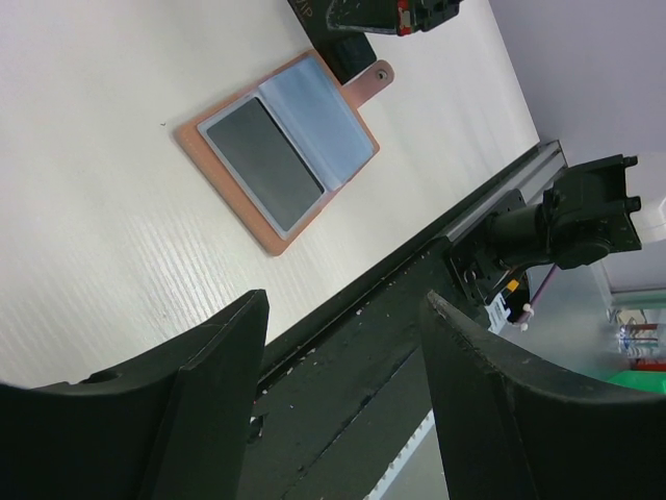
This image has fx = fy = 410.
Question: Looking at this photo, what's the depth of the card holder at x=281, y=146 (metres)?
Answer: 0.298 metres.

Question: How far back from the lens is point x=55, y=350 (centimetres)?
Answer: 19.7 centimetres.

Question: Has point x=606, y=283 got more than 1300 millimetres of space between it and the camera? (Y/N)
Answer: N.

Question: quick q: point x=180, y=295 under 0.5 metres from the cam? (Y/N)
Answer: Y.

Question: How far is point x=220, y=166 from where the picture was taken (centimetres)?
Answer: 26.7 centimetres.

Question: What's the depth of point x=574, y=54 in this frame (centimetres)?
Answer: 59.6 centimetres.

